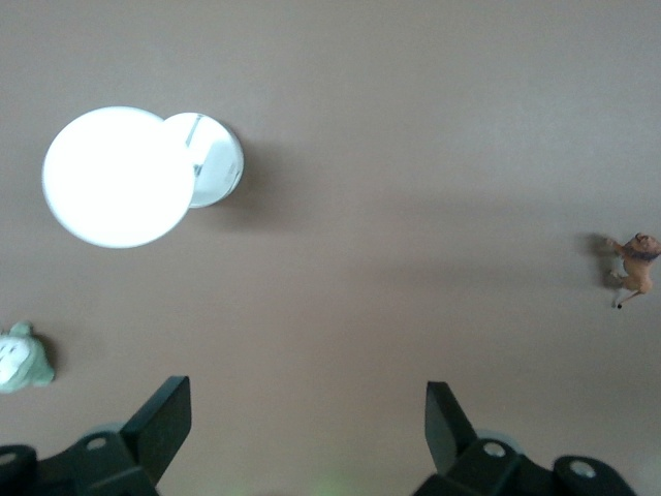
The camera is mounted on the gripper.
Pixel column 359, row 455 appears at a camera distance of 65.5 cm.
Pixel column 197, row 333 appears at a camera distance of 60.1 cm.
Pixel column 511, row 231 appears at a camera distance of 57.9 cm.
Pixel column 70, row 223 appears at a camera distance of 32.4 cm.
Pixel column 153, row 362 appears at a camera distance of 61.0 cm.
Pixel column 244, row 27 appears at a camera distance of 51.0 cm.
